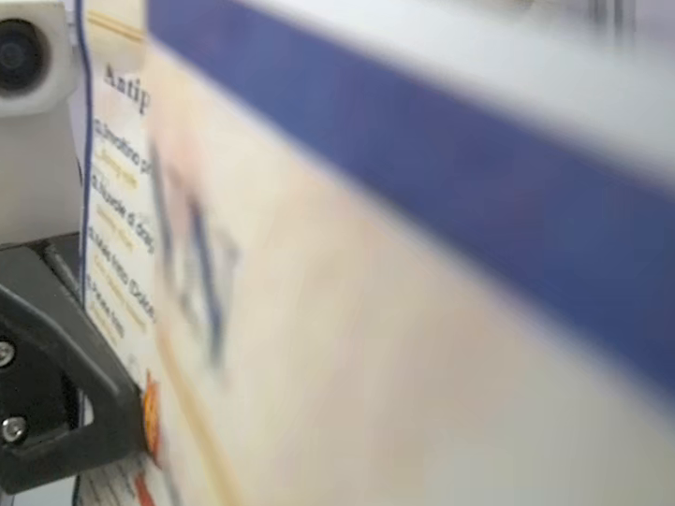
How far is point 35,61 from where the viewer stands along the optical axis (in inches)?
6.68

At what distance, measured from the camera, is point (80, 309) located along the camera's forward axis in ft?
0.50

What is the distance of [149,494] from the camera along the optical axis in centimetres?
13.6

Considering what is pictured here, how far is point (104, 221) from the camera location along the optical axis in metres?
0.13

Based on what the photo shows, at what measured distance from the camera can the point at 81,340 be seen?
141 mm

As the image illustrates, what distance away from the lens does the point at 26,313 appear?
149 mm
